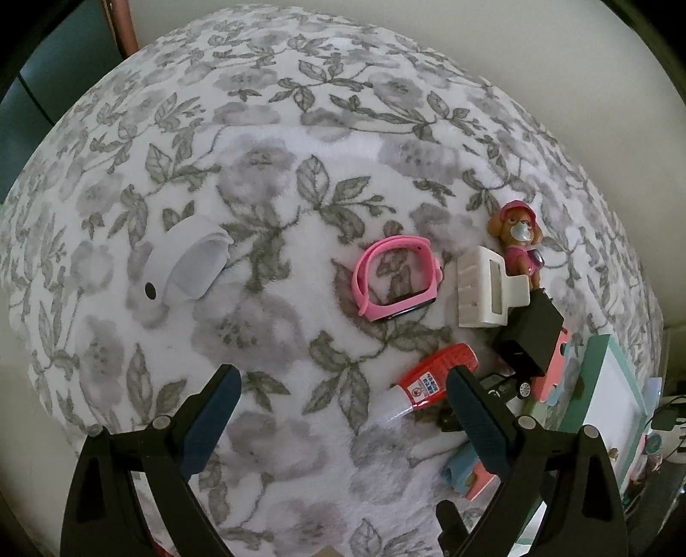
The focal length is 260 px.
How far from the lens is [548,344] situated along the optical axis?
0.458 feet

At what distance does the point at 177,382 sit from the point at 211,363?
3.0 cm

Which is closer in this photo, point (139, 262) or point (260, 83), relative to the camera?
point (139, 262)

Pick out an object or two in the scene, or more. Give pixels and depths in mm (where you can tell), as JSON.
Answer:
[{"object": "bed", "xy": [274, 180], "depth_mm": 177}, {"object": "pink watch band", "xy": [396, 279]}]

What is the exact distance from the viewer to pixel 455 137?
8.38 inches

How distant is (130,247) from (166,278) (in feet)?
0.286

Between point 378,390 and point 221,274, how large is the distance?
0.126 metres

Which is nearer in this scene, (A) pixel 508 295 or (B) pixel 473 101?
(A) pixel 508 295

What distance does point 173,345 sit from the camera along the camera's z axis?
0.478ft

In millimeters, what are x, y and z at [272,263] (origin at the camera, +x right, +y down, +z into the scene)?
(-45, -20, 165)

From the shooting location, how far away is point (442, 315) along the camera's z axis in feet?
0.569

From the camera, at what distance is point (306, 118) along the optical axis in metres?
0.195

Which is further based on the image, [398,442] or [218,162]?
[218,162]

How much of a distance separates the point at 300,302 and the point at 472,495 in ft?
0.606

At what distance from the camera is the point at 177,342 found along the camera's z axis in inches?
5.77

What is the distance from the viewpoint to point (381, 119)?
0.674 ft

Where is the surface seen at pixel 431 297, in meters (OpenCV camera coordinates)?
(0.055, 0.002, 0.157)

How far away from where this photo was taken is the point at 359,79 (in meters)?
0.217
